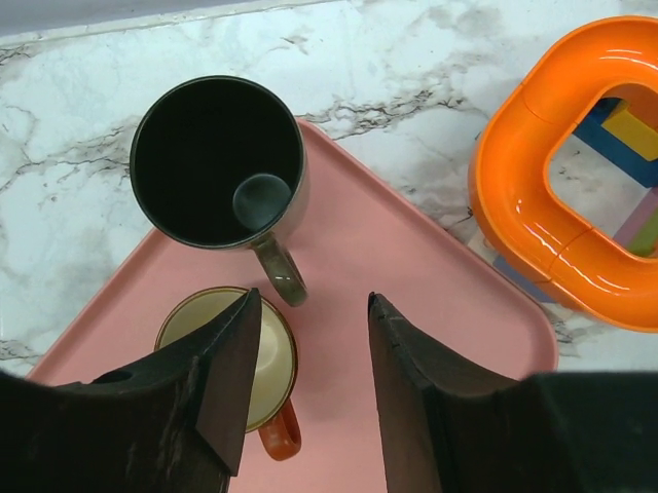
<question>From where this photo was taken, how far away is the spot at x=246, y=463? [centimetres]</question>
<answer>22.4 cm.</answer>
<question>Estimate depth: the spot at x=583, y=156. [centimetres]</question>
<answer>23.1 cm.</answer>
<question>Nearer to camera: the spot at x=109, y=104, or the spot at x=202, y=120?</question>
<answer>The spot at x=202, y=120.</answer>
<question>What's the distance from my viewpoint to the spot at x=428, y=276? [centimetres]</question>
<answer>22.7 cm.</answer>
